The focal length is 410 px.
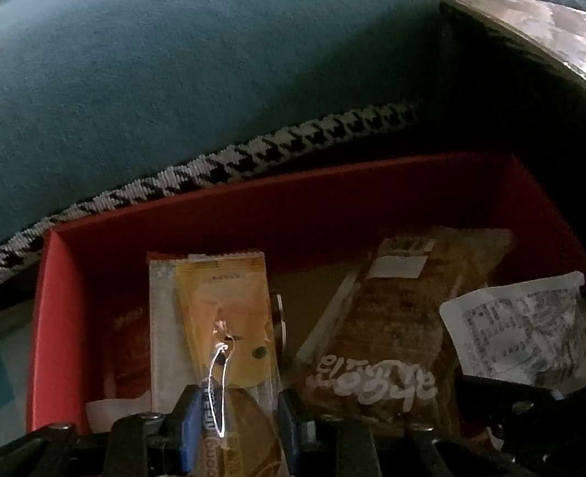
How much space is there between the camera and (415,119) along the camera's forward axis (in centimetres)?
28.8

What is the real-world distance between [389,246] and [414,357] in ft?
0.272

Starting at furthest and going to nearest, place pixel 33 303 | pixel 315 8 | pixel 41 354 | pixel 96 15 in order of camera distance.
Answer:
1. pixel 33 303
2. pixel 315 8
3. pixel 96 15
4. pixel 41 354

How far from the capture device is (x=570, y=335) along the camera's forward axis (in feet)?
0.483

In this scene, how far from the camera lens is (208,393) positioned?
0.463 ft

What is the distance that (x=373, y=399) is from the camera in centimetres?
15.4

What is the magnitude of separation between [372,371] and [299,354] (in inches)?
1.66

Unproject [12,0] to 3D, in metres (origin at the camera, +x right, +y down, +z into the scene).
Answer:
(-0.235, -0.229, 0.260)

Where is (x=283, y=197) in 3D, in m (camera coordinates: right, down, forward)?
(-0.004, -0.021, 0.212)

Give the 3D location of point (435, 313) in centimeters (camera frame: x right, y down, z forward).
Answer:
(6.3, 3.1, 17.1)

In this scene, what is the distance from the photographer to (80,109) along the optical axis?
17.1cm

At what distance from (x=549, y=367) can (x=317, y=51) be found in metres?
0.195

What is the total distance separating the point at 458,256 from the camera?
0.195 meters

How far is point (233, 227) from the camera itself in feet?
0.713

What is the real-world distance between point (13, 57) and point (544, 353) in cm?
28.5

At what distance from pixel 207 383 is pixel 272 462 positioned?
39 millimetres

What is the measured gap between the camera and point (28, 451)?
68 millimetres

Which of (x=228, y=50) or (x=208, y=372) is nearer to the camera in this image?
(x=208, y=372)

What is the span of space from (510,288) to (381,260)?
7.5 cm

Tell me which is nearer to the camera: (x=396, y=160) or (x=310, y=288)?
(x=396, y=160)

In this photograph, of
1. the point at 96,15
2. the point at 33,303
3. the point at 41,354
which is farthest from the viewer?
the point at 33,303

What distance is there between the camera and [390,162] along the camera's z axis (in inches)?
8.56

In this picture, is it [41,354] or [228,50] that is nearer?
[41,354]
